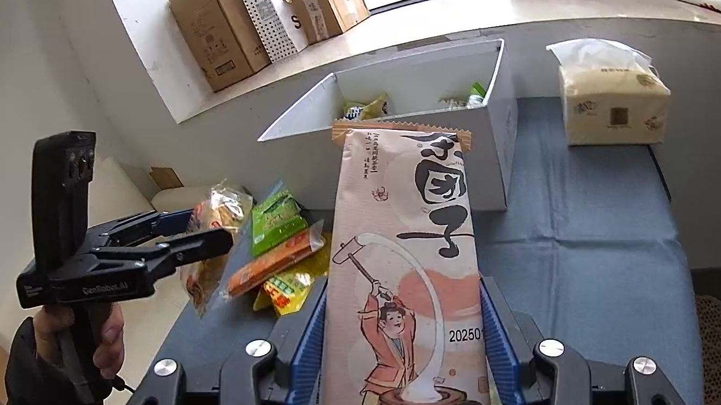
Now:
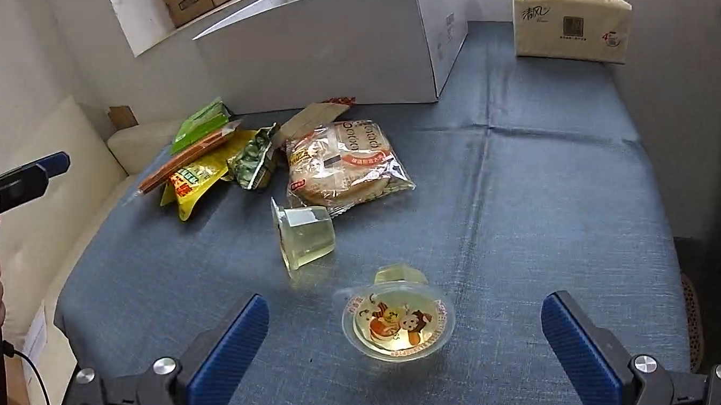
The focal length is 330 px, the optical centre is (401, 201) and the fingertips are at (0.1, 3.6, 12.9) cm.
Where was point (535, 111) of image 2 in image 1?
[591, 216]
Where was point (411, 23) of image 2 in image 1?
[484, 147]
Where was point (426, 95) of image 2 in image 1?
[496, 204]
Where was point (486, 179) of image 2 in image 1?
[559, 296]
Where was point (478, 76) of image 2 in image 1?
[538, 176]
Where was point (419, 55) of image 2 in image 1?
[492, 174]
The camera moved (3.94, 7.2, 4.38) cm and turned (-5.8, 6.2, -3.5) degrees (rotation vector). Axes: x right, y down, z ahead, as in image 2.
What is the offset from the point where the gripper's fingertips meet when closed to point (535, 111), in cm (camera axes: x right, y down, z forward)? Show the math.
Match in image 1: (591, 216)
Lens distortion: too large to triangulate
Estimated depth ≈ 25.4 cm
Right of the camera ≈ 11.2 cm
Down from the camera ≈ -7.6 cm
From the fingertips = (right, down, depth) − fingertips = (11.2, -7.6, 25.4) − (0.1, 3.6, 12.9) = (11.1, -11.2, 12.5) cm
If I closed now, would that point be between the fingertips? no
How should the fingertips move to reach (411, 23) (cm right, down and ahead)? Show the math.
Match in image 1: (484, 147)
Lens distortion: too large to triangulate
Estimated depth ≈ 23.8 cm
Right of the camera ≈ 0.8 cm
Down from the camera ≈ -14.4 cm
From the fingertips = (right, down, depth) − fingertips = (0.8, -14.4, 23.8) − (0.1, 3.6, 12.9) = (0.7, -18.0, 10.9) cm
If I closed now, would that point be between the fingertips? no
